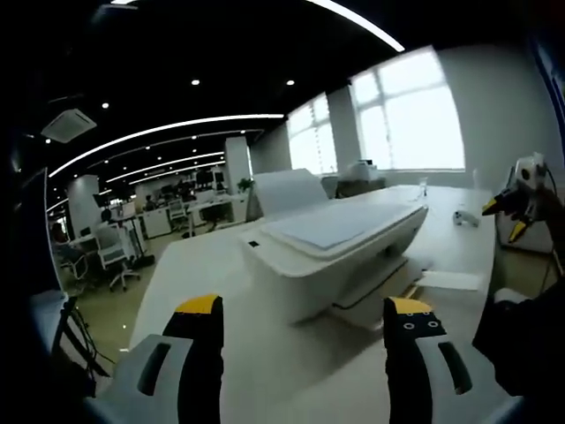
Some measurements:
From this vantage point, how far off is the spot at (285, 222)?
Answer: Around 40.4cm.
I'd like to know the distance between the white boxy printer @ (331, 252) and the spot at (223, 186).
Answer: 562.3cm
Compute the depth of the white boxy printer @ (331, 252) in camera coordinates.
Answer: It's 23.0cm away.
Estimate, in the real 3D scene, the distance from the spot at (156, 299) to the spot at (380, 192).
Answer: ~178.4cm
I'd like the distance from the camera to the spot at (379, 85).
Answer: Maybe 223.4cm.
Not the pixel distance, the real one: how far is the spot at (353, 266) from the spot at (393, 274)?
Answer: roughly 17.3cm
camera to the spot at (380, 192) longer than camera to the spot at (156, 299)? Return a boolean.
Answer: True
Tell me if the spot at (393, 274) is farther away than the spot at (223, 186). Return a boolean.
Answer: False
